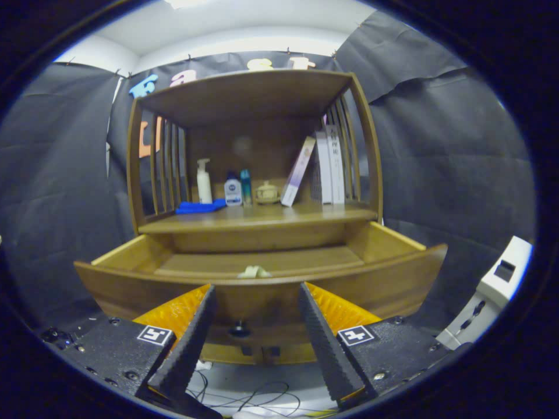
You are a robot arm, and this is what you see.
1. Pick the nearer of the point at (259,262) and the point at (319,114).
Of the point at (259,262) and the point at (319,114), nearest the camera position is the point at (259,262).
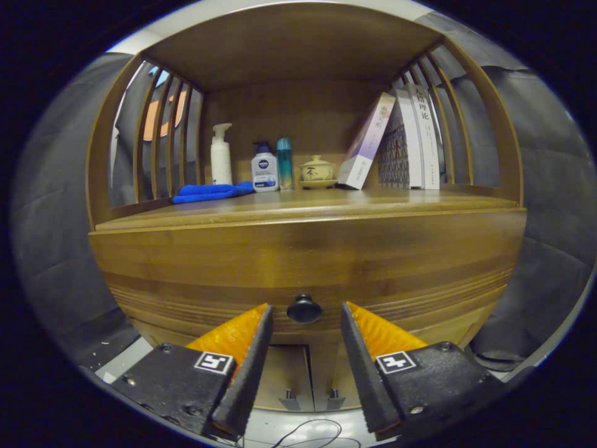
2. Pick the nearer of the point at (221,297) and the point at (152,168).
Of the point at (221,297) and the point at (152,168), nearest the camera position is the point at (221,297).
